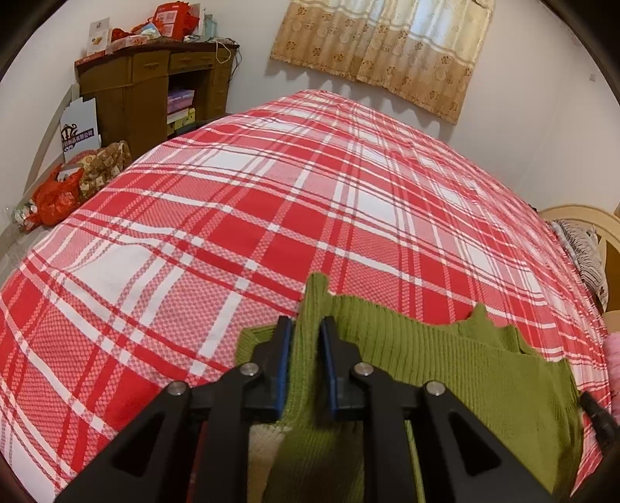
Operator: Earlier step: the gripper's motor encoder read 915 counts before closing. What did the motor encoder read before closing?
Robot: The motor encoder read 915 counts.
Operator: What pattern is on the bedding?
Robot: The bedding has a red and white plaid pattern.
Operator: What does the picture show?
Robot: A black gripper is at a green ribbed garment on a bed with a red and white cover, with a brown desk and a curtained window in the background.
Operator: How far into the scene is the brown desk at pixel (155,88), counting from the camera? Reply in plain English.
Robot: The distance from the camera to the brown desk at pixel (155,88) is 81.1 centimetres.
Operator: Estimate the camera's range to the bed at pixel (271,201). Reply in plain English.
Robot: From the viewpoint of this photo, the bed at pixel (271,201) is 18.7 centimetres away.
